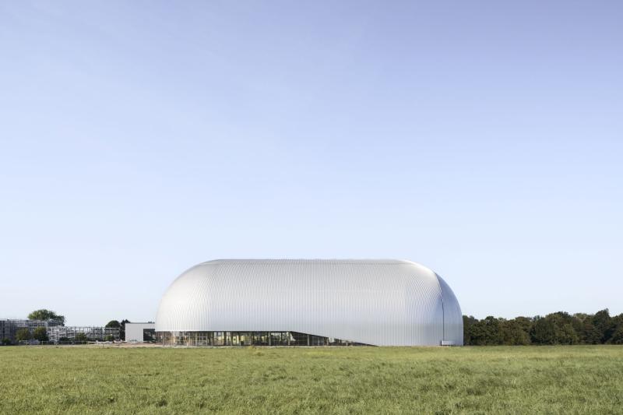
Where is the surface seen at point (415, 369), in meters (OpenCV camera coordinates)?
(5.83, 9.08, 38.97)

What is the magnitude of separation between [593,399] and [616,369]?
15.5 metres

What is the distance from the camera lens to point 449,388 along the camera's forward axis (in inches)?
1133

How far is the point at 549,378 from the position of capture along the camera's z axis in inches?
1296

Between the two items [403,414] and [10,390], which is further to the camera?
[10,390]

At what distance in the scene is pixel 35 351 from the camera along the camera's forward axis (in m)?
72.1

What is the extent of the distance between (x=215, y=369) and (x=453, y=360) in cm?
1947

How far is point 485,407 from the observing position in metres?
23.3

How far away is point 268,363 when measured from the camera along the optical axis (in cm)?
4538

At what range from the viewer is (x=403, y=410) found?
22484 mm

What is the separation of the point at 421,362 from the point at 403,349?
29042 mm

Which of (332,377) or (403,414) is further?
(332,377)

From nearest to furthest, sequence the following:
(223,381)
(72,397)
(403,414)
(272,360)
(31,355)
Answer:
(403,414), (72,397), (223,381), (272,360), (31,355)

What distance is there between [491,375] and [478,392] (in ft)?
24.1

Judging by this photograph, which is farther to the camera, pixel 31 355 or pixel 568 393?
pixel 31 355

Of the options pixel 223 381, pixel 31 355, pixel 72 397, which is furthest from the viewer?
pixel 31 355

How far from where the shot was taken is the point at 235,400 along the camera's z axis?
81.6 ft

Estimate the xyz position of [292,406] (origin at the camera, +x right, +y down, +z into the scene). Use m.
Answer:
(-0.63, 6.63, 23.12)

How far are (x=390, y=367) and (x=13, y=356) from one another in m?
36.2

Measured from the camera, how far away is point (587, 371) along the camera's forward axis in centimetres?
3747

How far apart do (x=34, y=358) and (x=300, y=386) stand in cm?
3416

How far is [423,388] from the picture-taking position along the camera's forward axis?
2883 centimetres

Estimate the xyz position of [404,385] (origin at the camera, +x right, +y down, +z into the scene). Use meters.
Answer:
(4.03, 7.69, 30.11)
